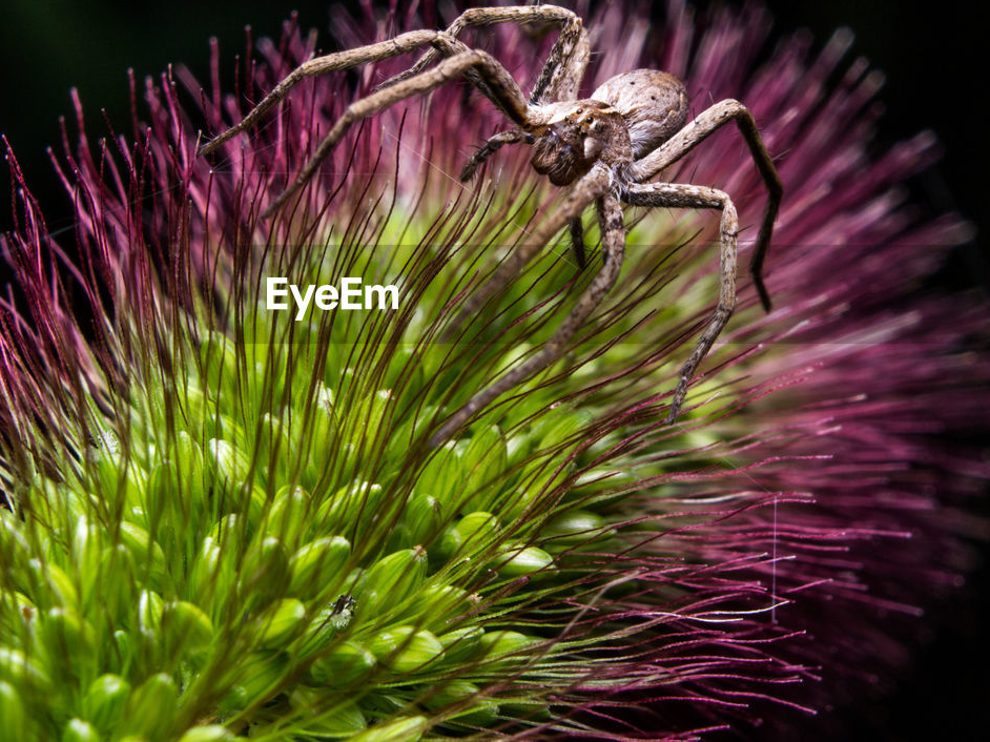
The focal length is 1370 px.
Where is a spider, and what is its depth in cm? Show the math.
Location: (569, 158)
Opposite edges: (306, 61), (762, 259)
Size in pixels = √((762 − 306)² + (259 − 61)²) = 497 px
Real size ≈ 2.4 cm
Depth = focal length × real size / size in pixels = 1370 × 2.4 / 497 = 6.6 cm
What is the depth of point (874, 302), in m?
0.08
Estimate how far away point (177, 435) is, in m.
0.06
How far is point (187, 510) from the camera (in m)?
0.06
